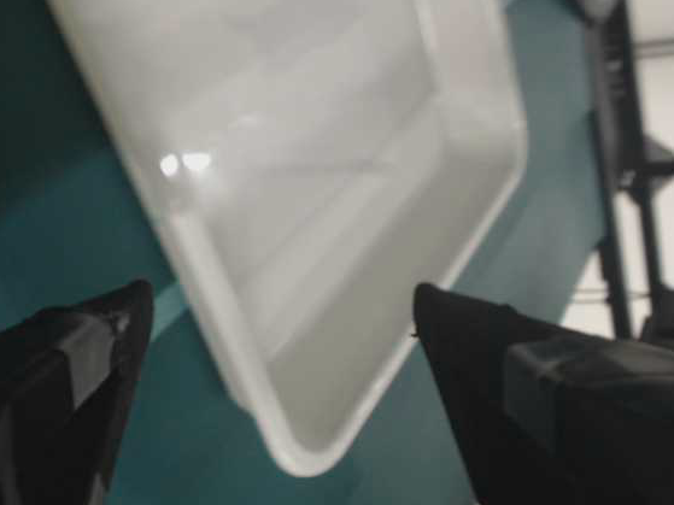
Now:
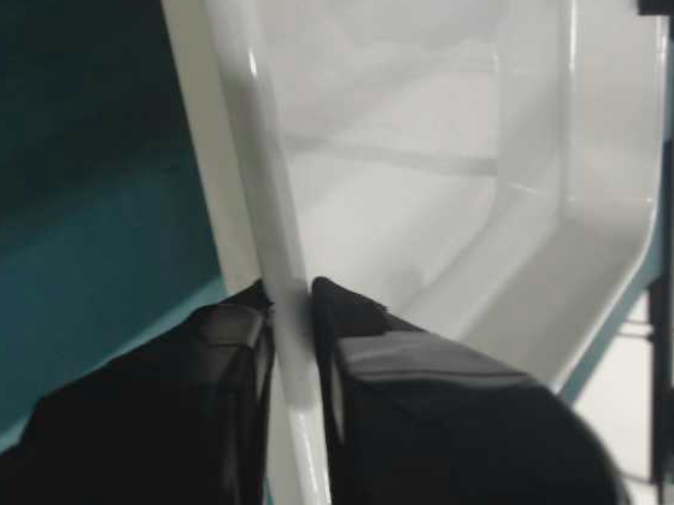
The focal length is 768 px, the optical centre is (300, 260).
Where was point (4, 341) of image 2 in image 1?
[93, 268]
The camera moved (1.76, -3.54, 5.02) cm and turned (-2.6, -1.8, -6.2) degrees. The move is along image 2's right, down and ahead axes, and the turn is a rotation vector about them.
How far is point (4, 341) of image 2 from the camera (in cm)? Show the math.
Same point in image 1: (93, 268)
Lens distortion: small
Without the rotation = (93, 268) rotated by (2.6, 1.8, 6.2) degrees = (121, 212)
Shift in y = 212 - 341 = -129 px
Pixels from centre = 212 - 260 = -48 px
Depth = (focal length * move down - pixels from centre * move ahead) / shift = (768 * (-3.54) - (-48) * 5.02) / (-129) = (-2718.72 - (-240.96)) / (-129) = -2477.76 / (-129) = 19.2 cm
